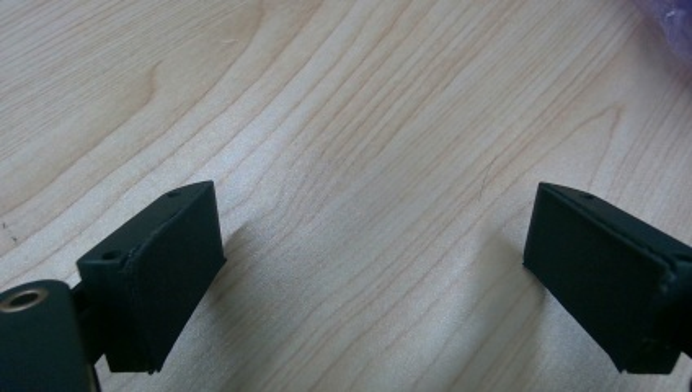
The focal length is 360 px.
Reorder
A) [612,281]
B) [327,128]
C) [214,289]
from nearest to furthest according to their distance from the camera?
[612,281] → [214,289] → [327,128]

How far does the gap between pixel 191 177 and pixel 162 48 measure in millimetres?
60

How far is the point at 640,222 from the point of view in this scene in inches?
2.73

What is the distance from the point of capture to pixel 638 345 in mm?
63

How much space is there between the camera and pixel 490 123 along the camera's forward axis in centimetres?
12.2

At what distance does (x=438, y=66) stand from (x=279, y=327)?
0.11m

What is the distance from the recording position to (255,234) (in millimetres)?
105

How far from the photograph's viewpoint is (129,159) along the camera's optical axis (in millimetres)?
115

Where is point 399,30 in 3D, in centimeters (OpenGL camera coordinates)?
(2.1, 6.6, -14.1)

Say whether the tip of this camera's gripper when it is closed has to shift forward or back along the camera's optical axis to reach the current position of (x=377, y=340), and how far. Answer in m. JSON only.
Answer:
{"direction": "back", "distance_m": 0.021}

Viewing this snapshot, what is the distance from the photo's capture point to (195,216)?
0.08 meters

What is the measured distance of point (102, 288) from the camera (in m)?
0.06

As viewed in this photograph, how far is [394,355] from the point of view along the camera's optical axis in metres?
0.09

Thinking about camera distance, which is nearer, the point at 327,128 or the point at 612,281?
the point at 612,281

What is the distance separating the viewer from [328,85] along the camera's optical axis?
0.421ft

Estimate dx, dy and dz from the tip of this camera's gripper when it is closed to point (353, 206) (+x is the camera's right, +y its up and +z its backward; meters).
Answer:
(-0.007, 0.004, 0.005)

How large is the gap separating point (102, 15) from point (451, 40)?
0.14 meters

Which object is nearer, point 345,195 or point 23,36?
point 345,195

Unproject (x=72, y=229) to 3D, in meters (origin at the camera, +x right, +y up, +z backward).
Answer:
(-0.082, -0.010, -0.105)

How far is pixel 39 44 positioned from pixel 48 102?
0.03 meters

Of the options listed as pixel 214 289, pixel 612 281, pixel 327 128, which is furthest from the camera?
pixel 327 128

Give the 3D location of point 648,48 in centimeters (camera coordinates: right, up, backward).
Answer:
(11.8, 5.8, -13.7)

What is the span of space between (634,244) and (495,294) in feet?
0.13

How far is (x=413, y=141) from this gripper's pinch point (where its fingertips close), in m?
0.03

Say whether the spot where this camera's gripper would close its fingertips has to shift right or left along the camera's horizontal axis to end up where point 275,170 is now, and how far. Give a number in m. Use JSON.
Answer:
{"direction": "left", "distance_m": 0.032}

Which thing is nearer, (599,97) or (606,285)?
(606,285)

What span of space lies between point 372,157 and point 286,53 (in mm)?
56
